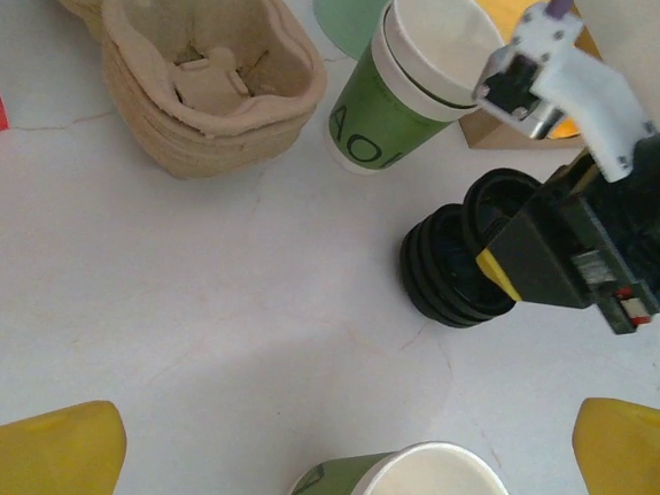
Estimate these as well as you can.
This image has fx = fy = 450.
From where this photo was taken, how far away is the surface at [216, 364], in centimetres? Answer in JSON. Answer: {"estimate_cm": 26.8}
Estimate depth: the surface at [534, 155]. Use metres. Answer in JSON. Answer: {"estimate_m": 0.490}
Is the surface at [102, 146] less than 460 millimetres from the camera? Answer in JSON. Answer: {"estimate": true}
